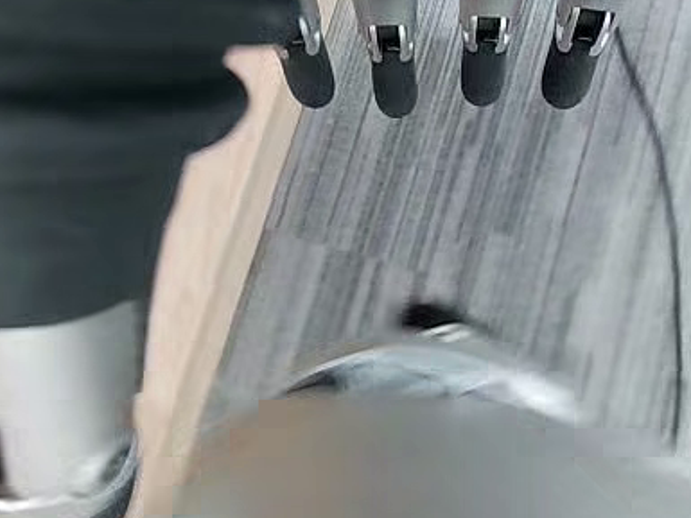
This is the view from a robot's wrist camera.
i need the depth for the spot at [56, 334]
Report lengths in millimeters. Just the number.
68
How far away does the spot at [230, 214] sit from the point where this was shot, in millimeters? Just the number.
595
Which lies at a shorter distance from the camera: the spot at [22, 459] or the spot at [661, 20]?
spot at [22, 459]
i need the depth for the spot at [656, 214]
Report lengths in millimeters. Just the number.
562
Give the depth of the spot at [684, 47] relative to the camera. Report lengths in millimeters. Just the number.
570
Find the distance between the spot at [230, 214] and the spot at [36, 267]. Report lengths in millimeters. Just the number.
543
